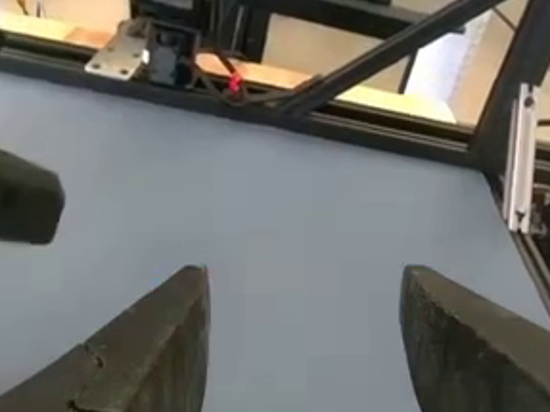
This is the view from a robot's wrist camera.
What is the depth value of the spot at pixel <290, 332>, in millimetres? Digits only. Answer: 437
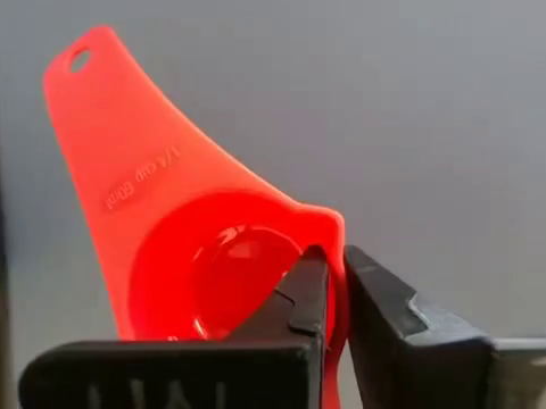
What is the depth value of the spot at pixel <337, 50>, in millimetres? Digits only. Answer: 136
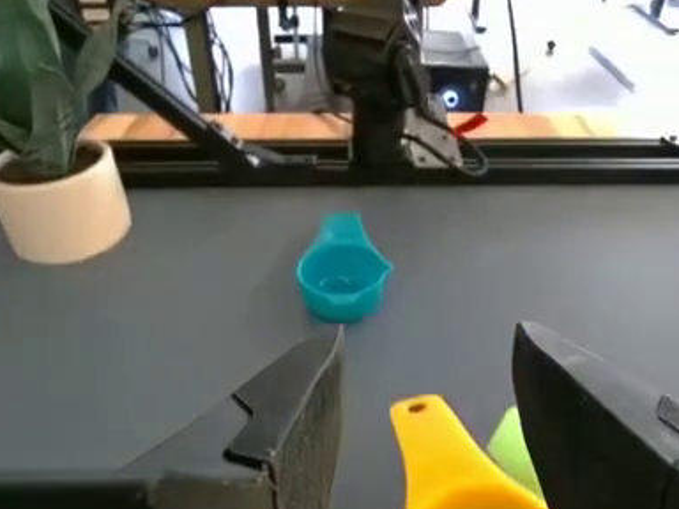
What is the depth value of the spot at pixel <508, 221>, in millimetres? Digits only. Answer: 510
